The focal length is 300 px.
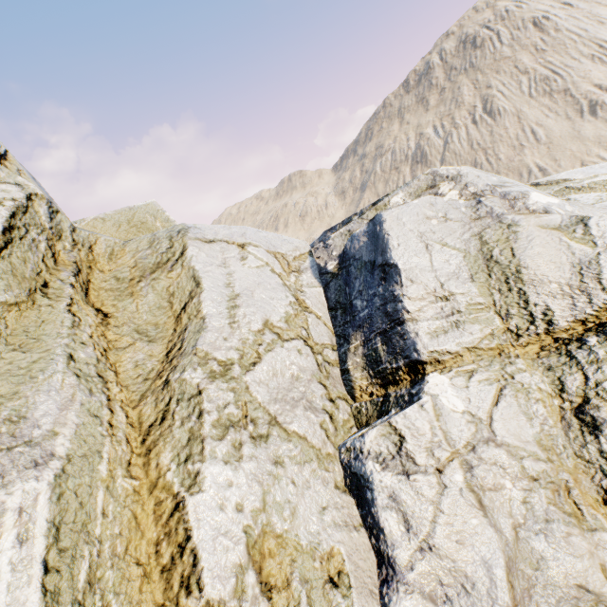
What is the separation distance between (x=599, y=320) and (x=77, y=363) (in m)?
6.31

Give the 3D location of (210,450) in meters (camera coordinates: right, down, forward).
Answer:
(-1.00, 1.57, 3.24)

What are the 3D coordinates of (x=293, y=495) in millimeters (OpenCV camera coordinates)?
(-111, 2137, 3377)

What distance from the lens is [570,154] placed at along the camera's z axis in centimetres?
4288

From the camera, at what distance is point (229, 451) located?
11.0 ft

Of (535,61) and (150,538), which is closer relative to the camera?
(150,538)

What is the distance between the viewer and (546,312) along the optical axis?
158 inches

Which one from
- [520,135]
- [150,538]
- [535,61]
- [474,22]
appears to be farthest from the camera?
[474,22]

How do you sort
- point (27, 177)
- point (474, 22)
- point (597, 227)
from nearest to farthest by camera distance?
point (597, 227), point (27, 177), point (474, 22)

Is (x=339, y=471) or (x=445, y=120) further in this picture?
(x=445, y=120)

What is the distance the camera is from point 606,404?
3352 millimetres

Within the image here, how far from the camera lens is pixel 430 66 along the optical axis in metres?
76.2

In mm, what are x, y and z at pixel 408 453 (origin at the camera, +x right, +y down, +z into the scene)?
(1220, 1750, 3533)

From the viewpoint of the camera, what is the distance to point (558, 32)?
54906 millimetres

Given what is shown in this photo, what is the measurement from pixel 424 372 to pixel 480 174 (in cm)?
447

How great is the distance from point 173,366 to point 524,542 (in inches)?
169

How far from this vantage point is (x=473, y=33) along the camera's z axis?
227 ft

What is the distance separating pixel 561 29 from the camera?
54.7m

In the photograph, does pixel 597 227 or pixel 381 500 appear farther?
pixel 597 227

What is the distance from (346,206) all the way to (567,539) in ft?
261

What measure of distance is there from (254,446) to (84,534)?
164cm

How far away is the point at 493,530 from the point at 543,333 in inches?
97.5

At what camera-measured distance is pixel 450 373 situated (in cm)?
400
